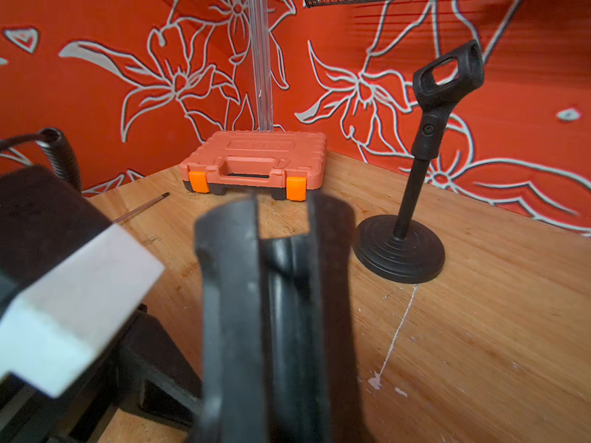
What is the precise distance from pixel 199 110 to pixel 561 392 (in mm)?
739

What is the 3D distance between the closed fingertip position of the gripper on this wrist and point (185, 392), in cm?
6.2

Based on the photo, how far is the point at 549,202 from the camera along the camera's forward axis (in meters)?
0.42

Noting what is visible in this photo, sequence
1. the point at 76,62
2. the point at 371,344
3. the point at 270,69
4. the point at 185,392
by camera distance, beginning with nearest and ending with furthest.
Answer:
1. the point at 185,392
2. the point at 371,344
3. the point at 76,62
4. the point at 270,69

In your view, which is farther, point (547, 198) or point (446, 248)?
point (547, 198)

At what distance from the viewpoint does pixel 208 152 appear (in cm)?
49.1

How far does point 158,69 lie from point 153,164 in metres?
0.20

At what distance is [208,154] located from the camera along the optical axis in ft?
1.58

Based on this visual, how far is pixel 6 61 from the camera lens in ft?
1.18

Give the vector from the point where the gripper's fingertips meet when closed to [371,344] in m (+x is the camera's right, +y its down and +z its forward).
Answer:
(0.081, 0.065, 0.161)

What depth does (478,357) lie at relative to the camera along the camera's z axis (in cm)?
24.9

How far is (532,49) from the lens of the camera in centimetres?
36.1

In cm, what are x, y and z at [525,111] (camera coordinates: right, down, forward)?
(33.7, -15.2, 39.3)

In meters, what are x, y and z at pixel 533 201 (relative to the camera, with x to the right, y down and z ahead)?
(0.377, -0.030, 0.429)

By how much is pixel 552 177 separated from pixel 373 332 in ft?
1.22

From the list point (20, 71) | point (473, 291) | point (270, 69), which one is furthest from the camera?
point (270, 69)

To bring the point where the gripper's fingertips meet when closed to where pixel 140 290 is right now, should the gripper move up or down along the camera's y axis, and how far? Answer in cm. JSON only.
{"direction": "up", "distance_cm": 3.1}

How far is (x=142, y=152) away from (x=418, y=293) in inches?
24.26

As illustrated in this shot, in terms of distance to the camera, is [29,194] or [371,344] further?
[371,344]

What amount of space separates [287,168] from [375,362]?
0.968ft

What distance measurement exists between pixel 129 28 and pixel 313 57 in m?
0.39

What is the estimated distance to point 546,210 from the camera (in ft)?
1.39

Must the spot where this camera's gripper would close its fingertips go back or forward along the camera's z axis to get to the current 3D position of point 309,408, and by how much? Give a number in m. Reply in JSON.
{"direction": "back", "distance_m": 0.038}

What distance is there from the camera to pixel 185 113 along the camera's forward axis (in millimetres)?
604

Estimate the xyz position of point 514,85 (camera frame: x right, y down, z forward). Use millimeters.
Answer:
(319, -187, 388)

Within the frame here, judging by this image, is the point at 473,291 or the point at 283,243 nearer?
the point at 283,243

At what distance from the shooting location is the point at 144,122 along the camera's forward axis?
1.778 feet
